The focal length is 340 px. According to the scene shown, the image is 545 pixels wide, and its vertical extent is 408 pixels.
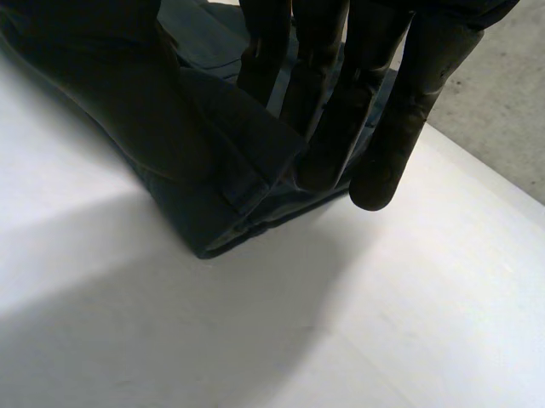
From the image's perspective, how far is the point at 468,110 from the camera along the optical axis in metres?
0.548

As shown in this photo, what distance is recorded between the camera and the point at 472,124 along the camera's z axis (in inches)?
21.67

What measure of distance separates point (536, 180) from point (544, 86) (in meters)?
0.141

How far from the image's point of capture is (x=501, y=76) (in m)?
0.513

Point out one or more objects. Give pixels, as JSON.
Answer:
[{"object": "shorts", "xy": [213, 170]}]

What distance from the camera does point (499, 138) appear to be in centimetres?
53.4

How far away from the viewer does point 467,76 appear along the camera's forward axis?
537mm

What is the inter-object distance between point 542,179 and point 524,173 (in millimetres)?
24

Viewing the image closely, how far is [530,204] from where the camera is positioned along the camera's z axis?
0.489 metres

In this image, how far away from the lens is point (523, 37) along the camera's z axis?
48.7cm

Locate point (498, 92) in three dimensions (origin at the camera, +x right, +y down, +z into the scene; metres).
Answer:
(0.358, -0.171, 0.519)

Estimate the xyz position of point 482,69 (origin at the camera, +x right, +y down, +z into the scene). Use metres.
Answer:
(0.335, -0.208, 0.523)

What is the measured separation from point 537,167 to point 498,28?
0.720 feet

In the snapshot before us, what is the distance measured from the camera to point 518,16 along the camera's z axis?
484 millimetres

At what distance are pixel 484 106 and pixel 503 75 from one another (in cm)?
5.0
